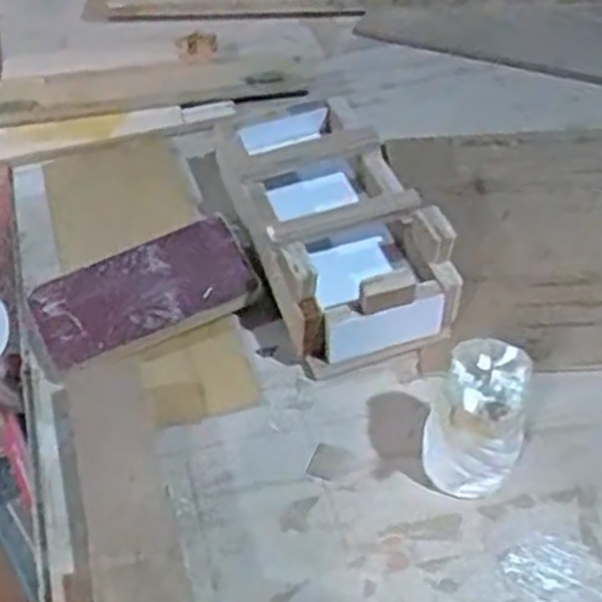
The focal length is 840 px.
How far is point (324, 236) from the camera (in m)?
0.725
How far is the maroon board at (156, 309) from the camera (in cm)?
74.6
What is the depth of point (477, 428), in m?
0.555
